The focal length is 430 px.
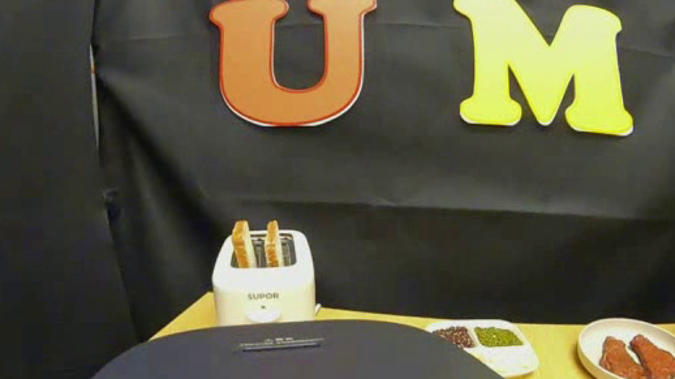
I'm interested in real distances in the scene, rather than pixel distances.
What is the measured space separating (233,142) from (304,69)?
0.199m

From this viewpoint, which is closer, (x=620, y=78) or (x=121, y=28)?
(x=620, y=78)

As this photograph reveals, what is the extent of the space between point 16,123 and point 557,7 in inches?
40.49

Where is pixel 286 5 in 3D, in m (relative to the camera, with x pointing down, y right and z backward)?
(-0.396, -0.090, -0.707)

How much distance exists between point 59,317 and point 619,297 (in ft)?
3.785

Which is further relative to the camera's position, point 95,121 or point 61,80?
point 95,121

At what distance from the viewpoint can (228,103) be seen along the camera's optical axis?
0.740 m

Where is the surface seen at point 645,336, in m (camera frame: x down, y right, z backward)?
(0.242, 0.497, -0.483)

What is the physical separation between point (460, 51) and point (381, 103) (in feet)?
0.604

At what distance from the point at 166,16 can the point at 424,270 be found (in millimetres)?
760

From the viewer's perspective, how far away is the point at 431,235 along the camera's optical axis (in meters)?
0.729

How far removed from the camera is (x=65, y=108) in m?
0.675

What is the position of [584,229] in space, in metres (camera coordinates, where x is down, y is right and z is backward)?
(0.071, 0.465, -0.677)

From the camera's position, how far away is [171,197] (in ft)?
2.596

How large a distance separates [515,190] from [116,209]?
0.788m

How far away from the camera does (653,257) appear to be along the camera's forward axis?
651 mm

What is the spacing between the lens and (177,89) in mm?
739

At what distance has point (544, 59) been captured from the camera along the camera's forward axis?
0.659 meters

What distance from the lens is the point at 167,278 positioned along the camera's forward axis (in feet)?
2.702

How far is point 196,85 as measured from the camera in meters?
0.739

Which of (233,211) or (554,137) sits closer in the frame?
(554,137)
